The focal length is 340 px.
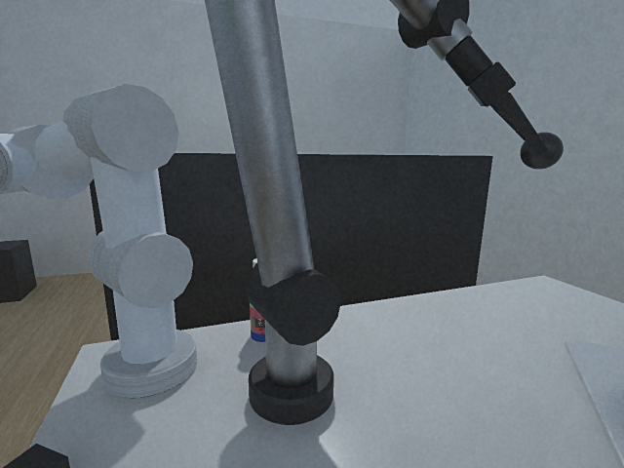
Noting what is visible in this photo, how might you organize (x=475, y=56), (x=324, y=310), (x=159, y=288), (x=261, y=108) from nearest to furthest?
(x=261, y=108) < (x=324, y=310) < (x=159, y=288) < (x=475, y=56)

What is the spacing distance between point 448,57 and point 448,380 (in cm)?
54.8

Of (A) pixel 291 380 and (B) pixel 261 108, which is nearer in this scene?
(B) pixel 261 108

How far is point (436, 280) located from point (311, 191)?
51.4 cm

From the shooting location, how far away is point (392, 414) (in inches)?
16.62

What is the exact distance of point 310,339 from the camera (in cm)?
39.2

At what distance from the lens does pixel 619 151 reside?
6.527 ft

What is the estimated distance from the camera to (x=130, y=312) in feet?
1.45

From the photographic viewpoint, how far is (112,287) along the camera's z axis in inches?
16.60

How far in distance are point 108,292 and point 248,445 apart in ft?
1.83

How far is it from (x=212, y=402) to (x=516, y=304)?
639mm

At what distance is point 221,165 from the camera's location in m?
0.79

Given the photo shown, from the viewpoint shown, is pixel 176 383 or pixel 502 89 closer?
pixel 176 383

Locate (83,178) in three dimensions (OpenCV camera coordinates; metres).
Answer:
(-0.313, -0.075, 0.471)

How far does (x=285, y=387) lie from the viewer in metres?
0.41

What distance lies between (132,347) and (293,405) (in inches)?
9.02

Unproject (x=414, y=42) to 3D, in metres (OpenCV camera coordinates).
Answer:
(0.194, -0.362, 0.649)

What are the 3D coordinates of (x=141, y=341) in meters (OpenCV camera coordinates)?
(-0.223, 0.141, 0.451)

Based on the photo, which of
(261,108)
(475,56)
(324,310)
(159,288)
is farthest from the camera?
(475,56)

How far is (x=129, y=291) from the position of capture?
1.333ft

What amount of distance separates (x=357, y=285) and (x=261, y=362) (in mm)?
562

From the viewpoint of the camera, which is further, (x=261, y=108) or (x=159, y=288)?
(x=159, y=288)

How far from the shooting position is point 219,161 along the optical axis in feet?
2.58
